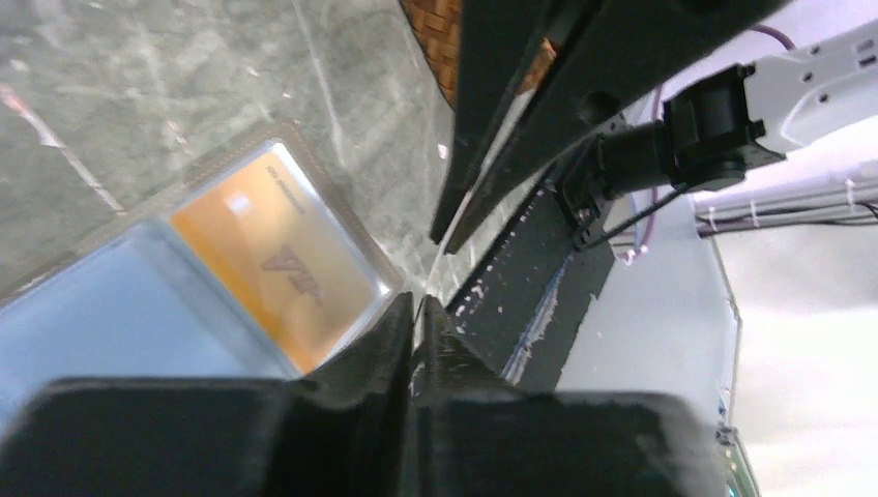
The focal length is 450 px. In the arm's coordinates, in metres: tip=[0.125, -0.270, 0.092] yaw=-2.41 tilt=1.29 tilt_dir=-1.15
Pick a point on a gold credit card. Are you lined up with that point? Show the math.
Gold credit card: at (272, 240)
Going straight down, the gripper lands at: (309, 319)
Gap right in the image ≈ -0.022 m
Gap up in the image ≈ 0.031 m
Image right, in the arm's axes = (cos(yaw), sin(yaw)) = (cos(-2.41), sin(-2.41)) = (-0.744, -0.668)
Image up, in the arm's axes = (-sin(yaw), cos(yaw)) = (0.668, -0.744)
Move = gap right × image right + gap up × image up = -0.022 × (-0.744, -0.668) + 0.031 × (0.668, -0.744) = (0.037, -0.008) m
Goal = tip + move = (0.125, -0.270) + (0.037, -0.008) = (0.162, -0.278) m
Length of the move = √(0.037² + (-0.008)²) = 0.038 m
Lined up (within 0.02 m)? 0.038 ≥ 0.02, so no
